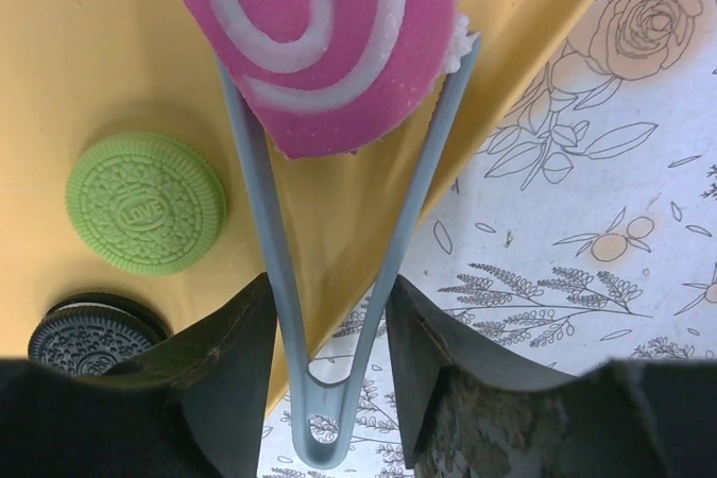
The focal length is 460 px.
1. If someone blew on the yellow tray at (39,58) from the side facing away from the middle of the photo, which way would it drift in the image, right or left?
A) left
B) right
B) right
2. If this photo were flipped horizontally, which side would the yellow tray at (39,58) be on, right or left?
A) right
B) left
A) right
